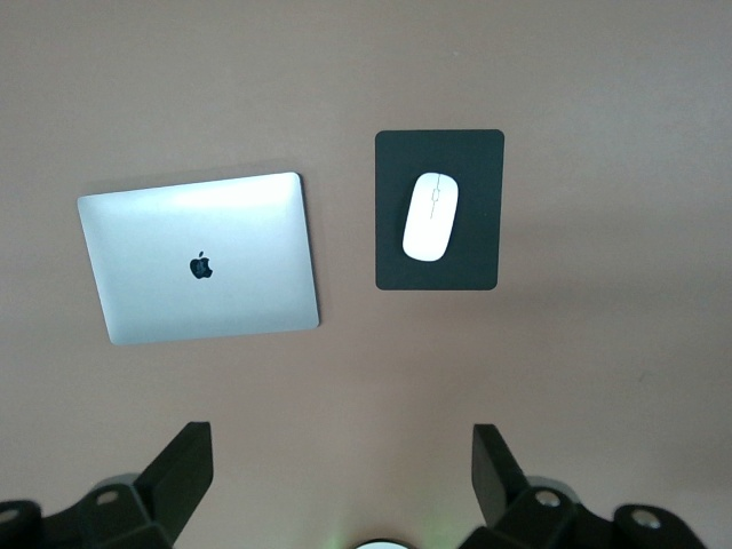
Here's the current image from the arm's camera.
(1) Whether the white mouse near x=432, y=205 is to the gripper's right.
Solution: yes
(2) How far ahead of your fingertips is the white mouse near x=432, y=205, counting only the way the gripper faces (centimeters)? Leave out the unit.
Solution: 40
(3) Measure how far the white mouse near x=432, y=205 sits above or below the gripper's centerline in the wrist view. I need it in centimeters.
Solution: up: 12
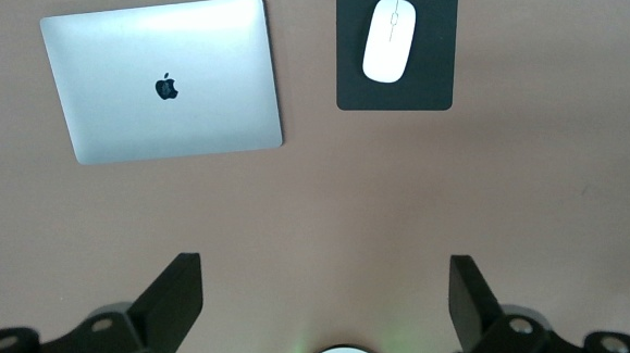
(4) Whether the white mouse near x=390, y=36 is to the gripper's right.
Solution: yes
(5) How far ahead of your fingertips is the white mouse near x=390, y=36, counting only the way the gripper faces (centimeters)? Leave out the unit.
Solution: 40
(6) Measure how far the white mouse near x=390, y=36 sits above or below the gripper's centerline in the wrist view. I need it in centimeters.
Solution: up: 13
